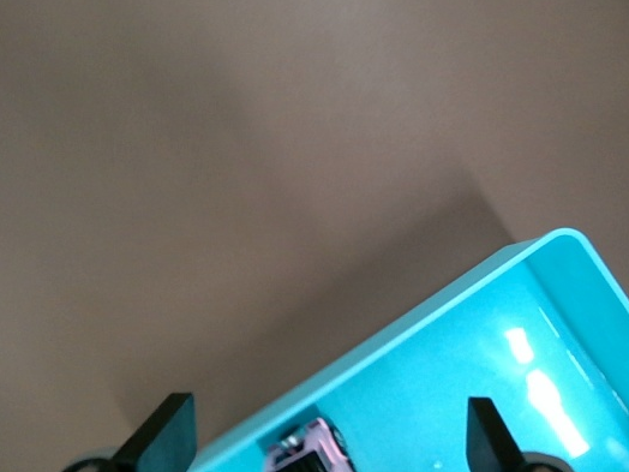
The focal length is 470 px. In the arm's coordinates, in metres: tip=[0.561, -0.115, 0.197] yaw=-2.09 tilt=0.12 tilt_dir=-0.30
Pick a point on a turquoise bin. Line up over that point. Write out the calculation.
Turquoise bin: pixel (537, 332)
Spot straight below the gripper: (356, 314)
Gap right in the picture ≈ 0.139 m
Gap up in the picture ≈ -0.016 m
Picture right, in the arm's axes = (cos(yaw), sin(yaw)) = (cos(-2.09), sin(-2.09)) = (-0.496, -0.868)
Picture up, in the arm's axes = (-sin(yaw), cos(yaw)) = (0.868, -0.496)
Move = gap right × picture right + gap up × picture up = 0.139 × (-0.496, -0.868) + (-0.016) × (0.868, -0.496) = (-0.083, -0.113) m
Goal = tip + move = (0.561, -0.115) + (-0.083, -0.113) = (0.478, -0.228) m
Distance to move = √((-0.083)² + (-0.113)²) = 0.140 m
Lined up to begin with (within 0.02 m)? 0.140 ≥ 0.02, so no
